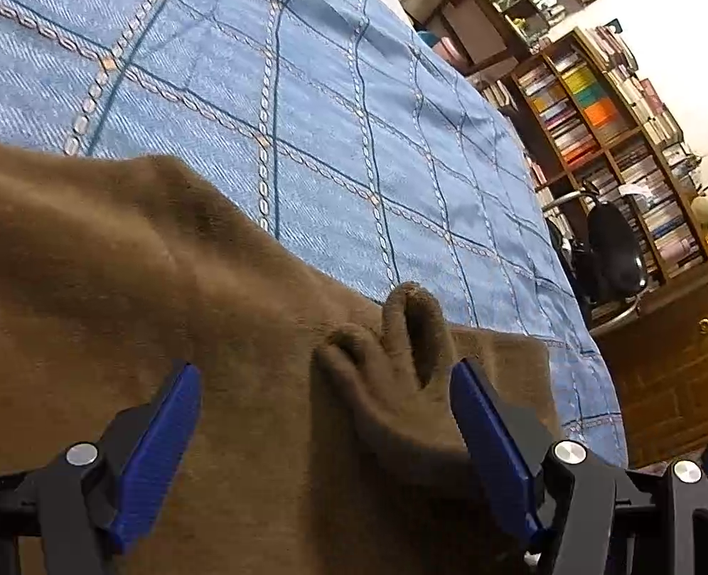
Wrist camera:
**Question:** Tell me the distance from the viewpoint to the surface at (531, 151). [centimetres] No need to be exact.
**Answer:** 250 cm.

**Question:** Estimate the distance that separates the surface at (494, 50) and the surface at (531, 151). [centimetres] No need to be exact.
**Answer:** That's roughly 94 cm.

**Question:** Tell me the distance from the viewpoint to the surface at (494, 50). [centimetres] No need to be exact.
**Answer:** 278 cm from the camera.

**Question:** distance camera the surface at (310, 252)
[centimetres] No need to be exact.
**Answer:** Roughly 31 cm.

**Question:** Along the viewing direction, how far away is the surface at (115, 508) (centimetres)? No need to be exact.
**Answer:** Around 6 cm.

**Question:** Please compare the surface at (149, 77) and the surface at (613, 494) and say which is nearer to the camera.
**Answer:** The surface at (613, 494) is nearer the lens.

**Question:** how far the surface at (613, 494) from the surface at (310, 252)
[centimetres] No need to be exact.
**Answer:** Around 26 cm.

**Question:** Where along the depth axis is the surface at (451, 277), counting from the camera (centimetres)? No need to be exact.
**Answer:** I'd say 47 cm.

